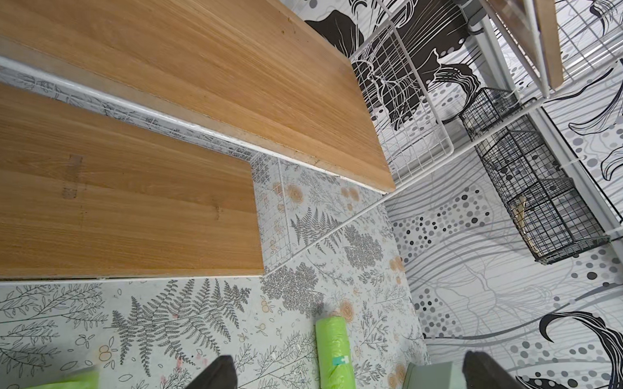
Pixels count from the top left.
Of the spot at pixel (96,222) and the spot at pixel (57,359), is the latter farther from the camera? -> nope
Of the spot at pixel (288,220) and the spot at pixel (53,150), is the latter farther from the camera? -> nope
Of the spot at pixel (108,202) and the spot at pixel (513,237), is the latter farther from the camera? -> yep
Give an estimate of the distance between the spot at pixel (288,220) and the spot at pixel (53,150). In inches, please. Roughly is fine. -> 12
